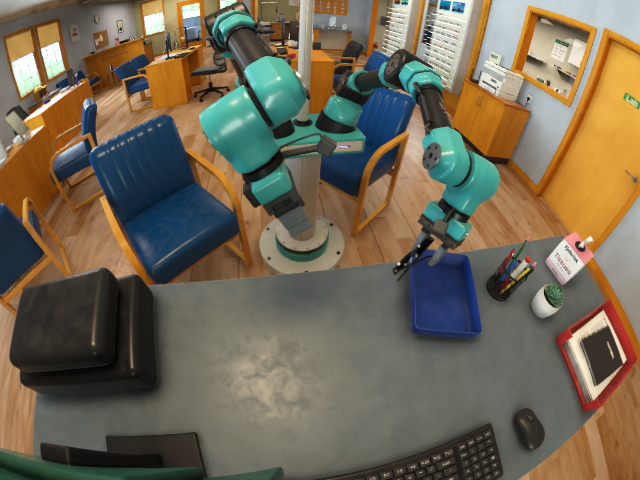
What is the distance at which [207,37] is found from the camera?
44.2cm

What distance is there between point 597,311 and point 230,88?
507.1 cm

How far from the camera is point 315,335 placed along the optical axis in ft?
1.79

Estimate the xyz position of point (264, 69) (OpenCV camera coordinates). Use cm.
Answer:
(-7.4, -22.7, 30.7)

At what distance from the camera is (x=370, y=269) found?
26.34 inches

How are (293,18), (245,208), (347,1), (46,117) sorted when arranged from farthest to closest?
(293,18) > (347,1) > (46,117) > (245,208)

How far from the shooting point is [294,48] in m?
3.11

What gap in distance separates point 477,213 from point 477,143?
1.26 meters

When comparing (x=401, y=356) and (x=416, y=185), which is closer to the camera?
(x=401, y=356)

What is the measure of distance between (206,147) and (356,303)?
2583mm

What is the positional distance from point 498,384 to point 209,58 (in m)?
8.80

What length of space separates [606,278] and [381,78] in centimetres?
282.4

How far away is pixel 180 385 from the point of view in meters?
0.44

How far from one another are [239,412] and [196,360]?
141 mm

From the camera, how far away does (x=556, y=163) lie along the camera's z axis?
2064mm

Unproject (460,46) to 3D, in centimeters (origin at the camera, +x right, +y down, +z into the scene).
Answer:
(204.0, -280.9, 287.1)

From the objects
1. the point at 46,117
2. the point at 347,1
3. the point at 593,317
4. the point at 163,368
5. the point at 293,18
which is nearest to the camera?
the point at 163,368

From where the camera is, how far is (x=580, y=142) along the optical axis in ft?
5.70

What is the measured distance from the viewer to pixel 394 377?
0.49m

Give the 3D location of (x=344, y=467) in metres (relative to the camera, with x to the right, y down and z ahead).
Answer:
(0.044, 0.408, 0.367)

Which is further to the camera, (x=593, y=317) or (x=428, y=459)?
(x=593, y=317)

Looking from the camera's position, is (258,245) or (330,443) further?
(258,245)

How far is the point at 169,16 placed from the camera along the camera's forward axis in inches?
270.51
